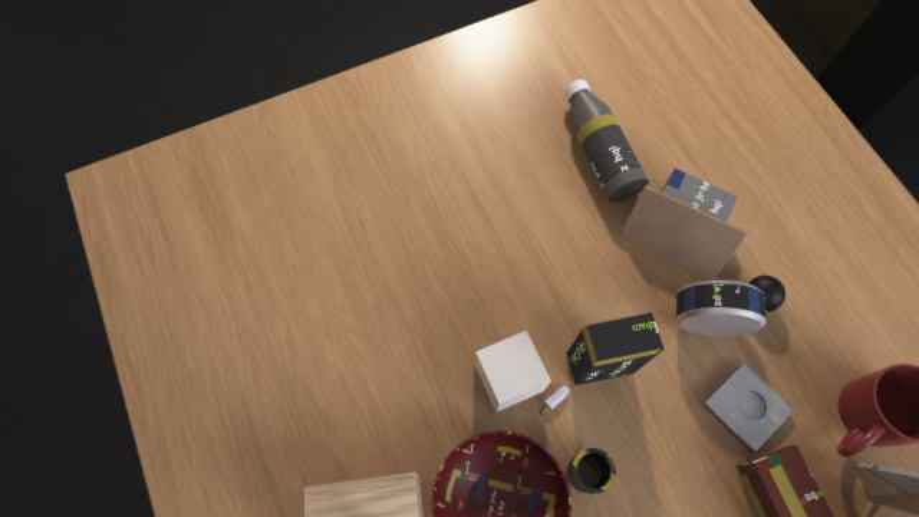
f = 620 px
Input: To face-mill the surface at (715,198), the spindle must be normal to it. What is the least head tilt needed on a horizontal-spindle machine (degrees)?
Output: 90 deg
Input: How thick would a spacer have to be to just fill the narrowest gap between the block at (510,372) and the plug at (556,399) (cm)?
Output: 1 cm
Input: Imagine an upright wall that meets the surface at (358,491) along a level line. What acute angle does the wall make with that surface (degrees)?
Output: 90 deg
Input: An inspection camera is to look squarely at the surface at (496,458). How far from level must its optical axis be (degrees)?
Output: 53 deg
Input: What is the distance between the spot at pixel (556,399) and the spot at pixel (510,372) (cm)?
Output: 7 cm
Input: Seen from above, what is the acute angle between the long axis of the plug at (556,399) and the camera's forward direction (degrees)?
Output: 48 deg
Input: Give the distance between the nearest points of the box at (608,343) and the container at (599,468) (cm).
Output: 7 cm
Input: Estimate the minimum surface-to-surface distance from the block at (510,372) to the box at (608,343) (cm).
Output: 3 cm
